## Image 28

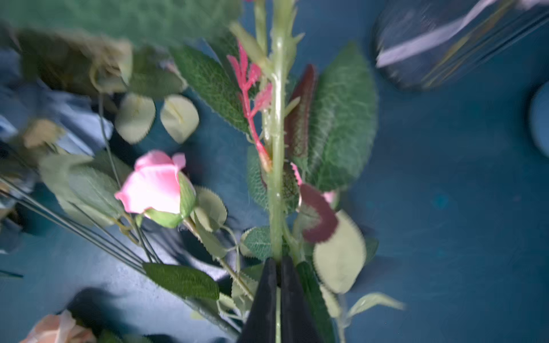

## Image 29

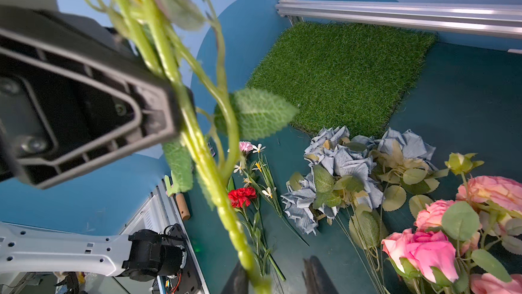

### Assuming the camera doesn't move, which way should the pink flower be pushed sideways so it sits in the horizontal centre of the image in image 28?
Right

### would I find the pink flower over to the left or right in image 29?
Right

